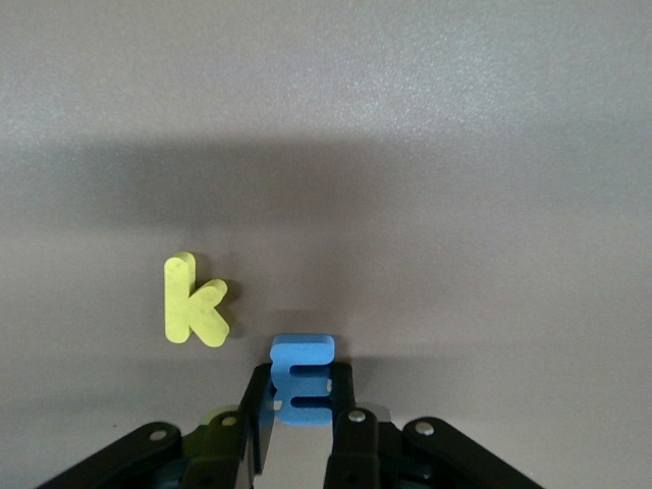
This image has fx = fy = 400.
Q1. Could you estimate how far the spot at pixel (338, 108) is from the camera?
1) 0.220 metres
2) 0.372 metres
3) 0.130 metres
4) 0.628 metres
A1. 3

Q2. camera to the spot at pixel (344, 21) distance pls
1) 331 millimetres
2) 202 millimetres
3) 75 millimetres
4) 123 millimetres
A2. 4

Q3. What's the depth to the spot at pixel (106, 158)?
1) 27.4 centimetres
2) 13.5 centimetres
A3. 2

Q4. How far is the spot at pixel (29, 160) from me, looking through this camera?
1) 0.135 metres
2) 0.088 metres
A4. 1

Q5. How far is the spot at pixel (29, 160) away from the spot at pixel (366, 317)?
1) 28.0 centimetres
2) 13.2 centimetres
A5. 2

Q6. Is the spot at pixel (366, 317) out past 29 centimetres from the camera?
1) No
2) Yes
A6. 1

